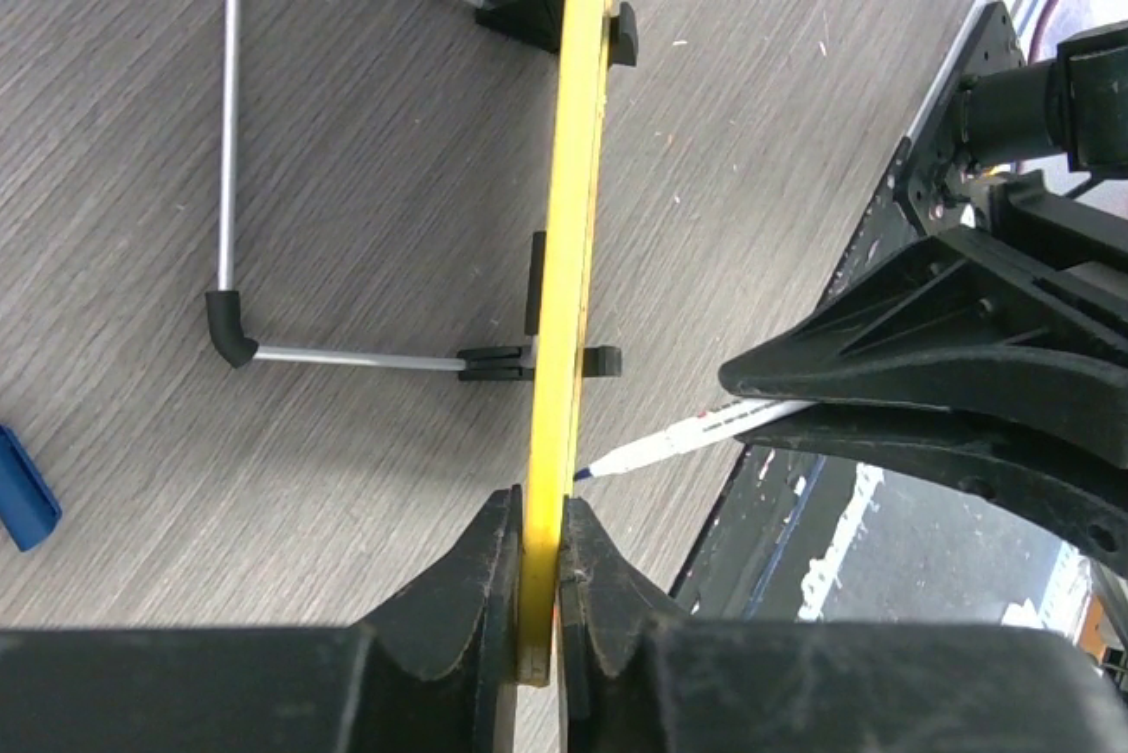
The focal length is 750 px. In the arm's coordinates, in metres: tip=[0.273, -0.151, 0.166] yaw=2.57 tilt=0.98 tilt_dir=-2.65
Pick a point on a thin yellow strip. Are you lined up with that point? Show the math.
Thin yellow strip: at (559, 459)
Where the gripper would land if lowered straight down: (295, 449)
Error right in the image: about -0.011 m (measured parallel to the ground, though from here the point appears right of the landing spot)
Error up in the image: about 0.014 m
Image right, in the arm's axes = (cos(yaw), sin(yaw)) = (cos(2.57), sin(2.57)) = (-0.841, 0.541)
Image up, in the arm's axes = (-sin(yaw), cos(yaw)) = (-0.541, -0.841)
Move = error right * image right + error up * image up = -0.011 * (-0.841, 0.541) + 0.014 * (-0.541, -0.841) = (0.002, -0.018) m
New position = tip + move = (0.273, -0.151) + (0.002, -0.018) = (0.275, -0.169) m
Length of the move = sqrt(0.002^2 + (-0.018)^2) = 0.018 m
Lined up (within 0.02 m)? 0.018 < 0.02, so yes
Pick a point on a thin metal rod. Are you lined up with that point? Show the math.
Thin metal rod: at (269, 353)
Where the gripper would land if lowered straight down: (295, 449)
Error right in the image: about -0.010 m
Error up in the image: about 0.035 m
Image right, in the arm's axes = (cos(yaw), sin(yaw)) = (cos(2.57), sin(2.57)) = (-0.841, 0.541)
Image up, in the arm's axes = (-sin(yaw), cos(yaw)) = (-0.541, -0.841)
Move = error right * image right + error up * image up = -0.010 * (-0.841, 0.541) + 0.035 * (-0.541, -0.841) = (-0.011, -0.035) m
New position = tip + move = (0.273, -0.151) + (-0.011, -0.035) = (0.262, -0.186) m
Length of the move = sqrt((-0.011)^2 + (-0.035)^2) = 0.037 m
Lined up (within 0.02 m)? 0.037 >= 0.02, so no
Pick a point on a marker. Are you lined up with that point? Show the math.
Marker: at (737, 416)
Where the gripper would land if lowered straight down: (295, 449)
Error right in the image: about 0.104 m
Error up in the image: about 0.014 m
Image right, in the arm's axes = (cos(yaw), sin(yaw)) = (cos(2.57), sin(2.57)) = (-0.841, 0.541)
Image up, in the arm's axes = (-sin(yaw), cos(yaw)) = (-0.541, -0.841)
Move = error right * image right + error up * image up = 0.104 * (-0.841, 0.541) + 0.014 * (-0.541, -0.841) = (-0.095, 0.044) m
New position = tip + move = (0.273, -0.151) + (-0.095, 0.044) = (0.178, -0.107) m
Length of the move = sqrt((-0.095)^2 + 0.044^2) = 0.105 m
Lined up (within 0.02 m)? 0.105 >= 0.02, so no
